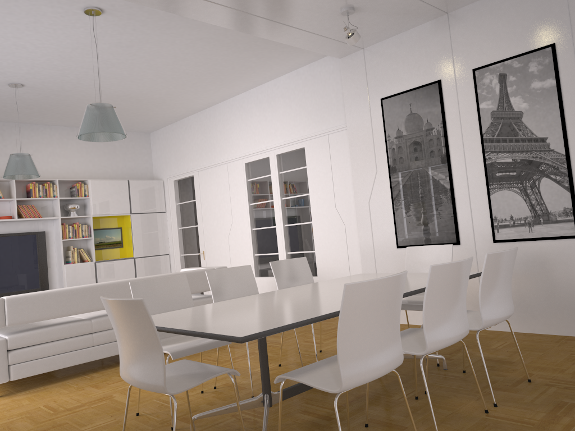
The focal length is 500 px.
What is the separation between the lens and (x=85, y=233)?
874 centimetres

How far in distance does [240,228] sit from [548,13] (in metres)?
5.27

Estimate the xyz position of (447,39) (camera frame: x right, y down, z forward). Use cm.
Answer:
(170, -176, 528)

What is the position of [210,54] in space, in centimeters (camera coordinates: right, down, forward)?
(-97, -189, 623)

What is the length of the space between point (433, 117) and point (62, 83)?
16.0ft

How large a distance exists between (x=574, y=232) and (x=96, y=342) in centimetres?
458

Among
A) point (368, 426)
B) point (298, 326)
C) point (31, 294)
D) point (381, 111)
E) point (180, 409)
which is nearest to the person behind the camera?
point (298, 326)

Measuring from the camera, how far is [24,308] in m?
4.45

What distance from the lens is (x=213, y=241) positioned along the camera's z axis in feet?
28.6

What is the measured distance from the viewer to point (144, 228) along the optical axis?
948cm

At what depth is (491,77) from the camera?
4.94 meters

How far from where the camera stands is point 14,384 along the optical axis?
4.70 metres

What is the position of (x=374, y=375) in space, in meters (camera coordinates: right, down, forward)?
(0.40, 0.77, 2.26)

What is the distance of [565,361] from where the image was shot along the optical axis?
378 centimetres

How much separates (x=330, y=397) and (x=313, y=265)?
3.63m

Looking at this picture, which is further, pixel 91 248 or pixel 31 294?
pixel 91 248

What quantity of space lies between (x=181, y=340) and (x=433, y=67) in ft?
12.6

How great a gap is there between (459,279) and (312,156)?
14.3ft

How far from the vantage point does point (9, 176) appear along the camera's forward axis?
261 inches

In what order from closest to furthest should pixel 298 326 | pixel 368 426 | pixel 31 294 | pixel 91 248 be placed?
1. pixel 298 326
2. pixel 368 426
3. pixel 31 294
4. pixel 91 248

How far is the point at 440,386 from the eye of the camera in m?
3.47

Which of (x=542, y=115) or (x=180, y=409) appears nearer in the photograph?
(x=180, y=409)

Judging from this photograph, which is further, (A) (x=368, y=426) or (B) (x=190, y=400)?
(B) (x=190, y=400)
